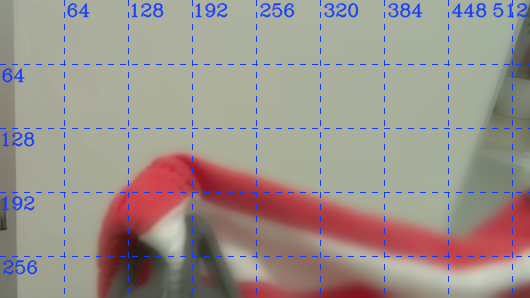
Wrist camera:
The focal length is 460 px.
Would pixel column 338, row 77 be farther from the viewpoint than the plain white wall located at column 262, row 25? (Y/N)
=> Y
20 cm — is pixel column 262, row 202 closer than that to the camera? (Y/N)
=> Y
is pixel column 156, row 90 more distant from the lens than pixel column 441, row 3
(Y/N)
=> N
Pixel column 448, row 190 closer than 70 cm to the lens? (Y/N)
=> N
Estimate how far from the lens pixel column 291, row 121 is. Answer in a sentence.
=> Its depth is about 64.8 cm.
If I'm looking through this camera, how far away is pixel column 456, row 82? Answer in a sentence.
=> It's roughly 92.5 cm from the lens.
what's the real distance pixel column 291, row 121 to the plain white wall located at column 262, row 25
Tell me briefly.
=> Straight line: 14.2 cm.
